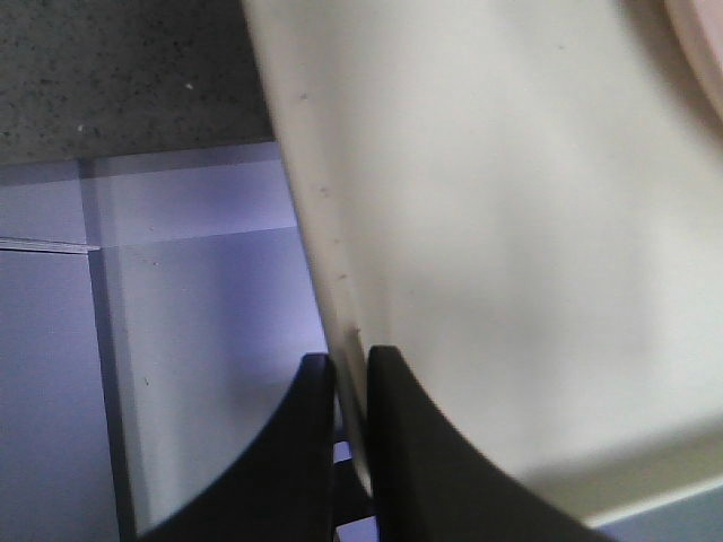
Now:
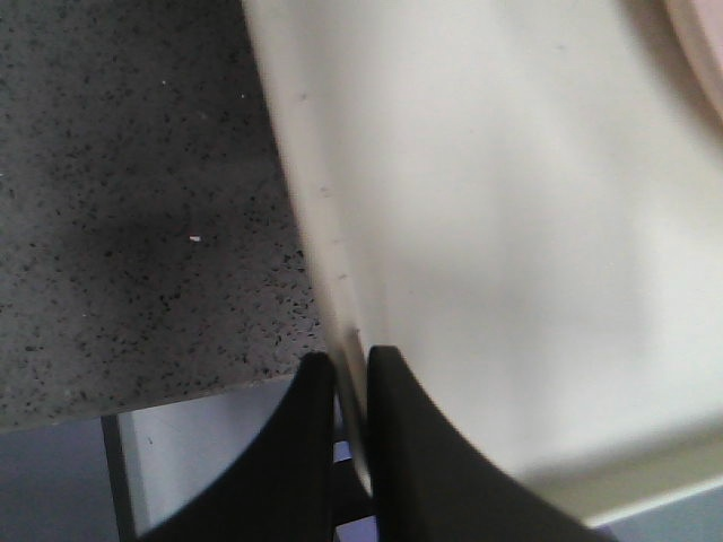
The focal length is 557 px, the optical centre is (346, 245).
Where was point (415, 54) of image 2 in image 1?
out of view
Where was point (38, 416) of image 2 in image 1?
[52, 149]
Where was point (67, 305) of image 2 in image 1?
[83, 47]
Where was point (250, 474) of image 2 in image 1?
on the gripper
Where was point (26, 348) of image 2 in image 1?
[42, 83]
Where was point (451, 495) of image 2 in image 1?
on the gripper
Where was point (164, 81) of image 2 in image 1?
out of view
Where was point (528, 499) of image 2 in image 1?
on the gripper
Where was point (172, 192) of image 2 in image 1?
out of view
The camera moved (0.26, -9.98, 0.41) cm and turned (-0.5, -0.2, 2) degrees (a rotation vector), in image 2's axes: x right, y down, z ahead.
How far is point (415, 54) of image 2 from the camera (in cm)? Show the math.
In image 1: out of view, so can't triangulate
Depth ≈ 13.1 cm
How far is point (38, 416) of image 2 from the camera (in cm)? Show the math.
In image 1: (52, 149)
Lens distortion: small
Without the rotation = (52, 149) rotated by (0.5, 0.2, -2) degrees = (51, 154)
Parallax in y = 154 - 416 = -262 px
Pixels from centre = 154 - 245 = -91 px
Depth = (focal length · move down - pixels from centre · move ahead) / parallax = (557 · (-9.98) - (-91) · 0.41) / (-262) = (-5558.86 - (-37.31)) / (-262) = -5521.55 / (-262) = 21.1 cm
